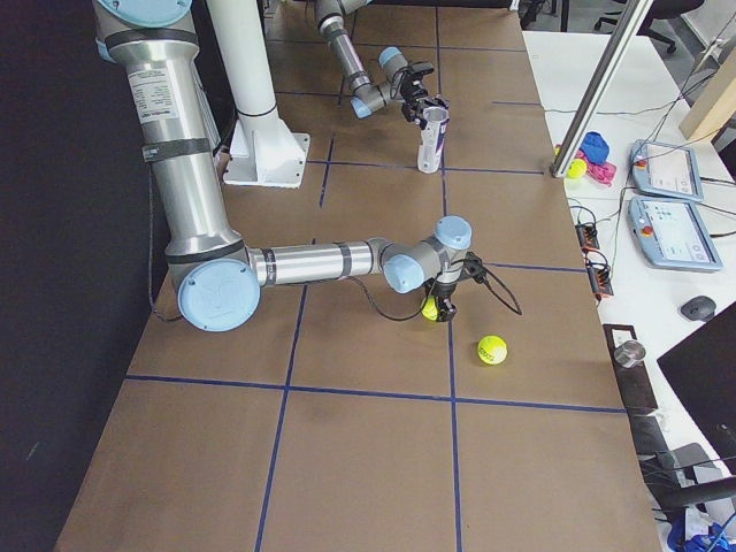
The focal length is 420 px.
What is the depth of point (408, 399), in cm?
100.5
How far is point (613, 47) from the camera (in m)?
1.09
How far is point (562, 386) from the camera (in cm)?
102.8
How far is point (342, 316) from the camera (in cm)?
113.9
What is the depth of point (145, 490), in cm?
90.0
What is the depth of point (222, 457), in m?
0.94
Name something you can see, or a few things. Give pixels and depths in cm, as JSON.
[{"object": "yellow tennis ball", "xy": [492, 349], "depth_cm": 101.8}, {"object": "yellow ball on desk", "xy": [579, 168], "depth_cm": 154.8}, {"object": "aluminium frame post", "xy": [622, 43], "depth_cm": 105.9}, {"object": "silver metal cup", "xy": [629, 353], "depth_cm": 108.8}, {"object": "black computer mouse", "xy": [699, 307], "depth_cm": 124.4}, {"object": "blue cloth", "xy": [593, 145], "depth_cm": 168.1}]
